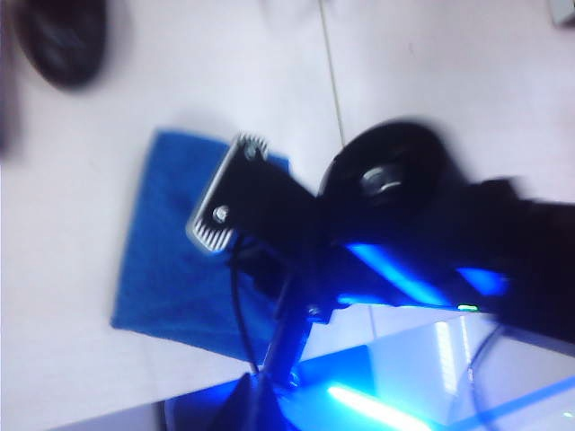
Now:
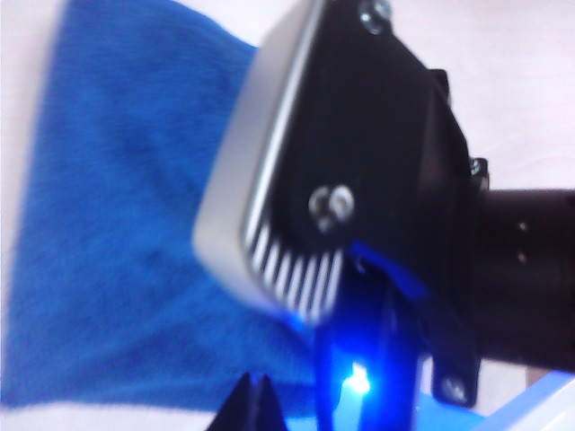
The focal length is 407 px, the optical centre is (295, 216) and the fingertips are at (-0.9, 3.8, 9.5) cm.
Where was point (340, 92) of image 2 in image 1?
[234, 179]
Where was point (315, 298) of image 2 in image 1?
[217, 245]
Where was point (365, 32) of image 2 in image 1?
[246, 160]
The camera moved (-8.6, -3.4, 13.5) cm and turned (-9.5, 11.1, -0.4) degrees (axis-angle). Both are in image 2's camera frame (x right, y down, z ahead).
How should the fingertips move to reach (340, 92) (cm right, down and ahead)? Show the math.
In image 1: (234, 179)
Lens distortion: small
With the camera's turn undone = (234, 179) rotated by (9.5, -11.1, 0.4) degrees = (147, 105)
Shift in x = 147 - 340 = -193 px
Pixels from centre = 147 - 295 = -148 px
Depth = (focal length * move right - pixels from centre * move ahead) / shift = (407 * (-8.6) - (-148) * 13.5) / (-193) = (-3500.2 - (-1998)) / (-193) = -1502.2 / (-193) = 7.8 cm
Right of the camera = (x - centre x) * depth / focal length = (340 - 295) * 7.8 / 407 = 0.9 cm
Down from the camera = (y - centre y) * depth / focal length = (92 - 216) * 7.8 / 407 = -2.4 cm
From the fingertips = (right, down, depth) - fingertips = (0.9, -2.4, 7.8) - (-0.9, 3.8, 9.5) = (1.8, -6.2, -1.7) cm
Between the fingers? no
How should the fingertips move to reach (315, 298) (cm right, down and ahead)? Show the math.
In image 1: (217, 245)
Lens distortion: small
With the camera's turn undone = (217, 245) rotated by (9.5, -11.1, 0.4) degrees = (131, 176)
Shift in x = 131 - 315 = -184 px
Pixels from centre = 131 - 295 = -164 px
Depth = (focal length * move right - pixels from centre * move ahead) / shift = (407 * (-8.6) - (-164) * 13.5) / (-184) = (-3500.2 - (-2214)) / (-184) = -1286.2 / (-184) = 7.0 cm
Right of the camera = (x - centre x) * depth / focal length = (315 - 295) * 7.0 / 407 = 0.3 cm
Down from the camera = (y - centre y) * depth / focal length = (298 - 216) * 7.0 / 407 = 1.4 cm
From the fingertips = (right, down, depth) - fingertips = (0.3, 1.4, 7.0) - (-0.9, 3.8, 9.5) = (1.2, -2.4, -2.5) cm
Between the fingers? no
